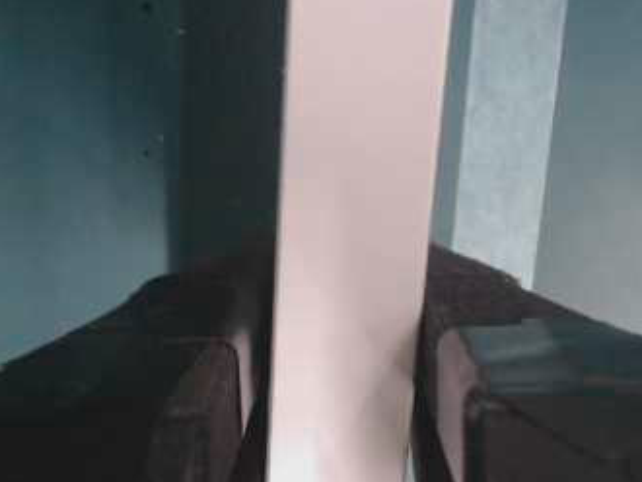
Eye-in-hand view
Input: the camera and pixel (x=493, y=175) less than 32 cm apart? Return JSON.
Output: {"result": true}
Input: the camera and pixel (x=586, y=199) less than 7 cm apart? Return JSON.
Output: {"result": false}
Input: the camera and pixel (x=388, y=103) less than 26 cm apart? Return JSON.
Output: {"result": true}
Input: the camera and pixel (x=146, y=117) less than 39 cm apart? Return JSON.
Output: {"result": true}
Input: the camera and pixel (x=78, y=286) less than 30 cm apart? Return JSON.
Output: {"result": true}
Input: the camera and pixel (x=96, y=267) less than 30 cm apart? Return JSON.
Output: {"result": true}
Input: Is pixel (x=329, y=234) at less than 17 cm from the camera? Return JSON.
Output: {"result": true}
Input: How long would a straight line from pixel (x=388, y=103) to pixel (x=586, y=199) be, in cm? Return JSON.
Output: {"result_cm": 5.9}
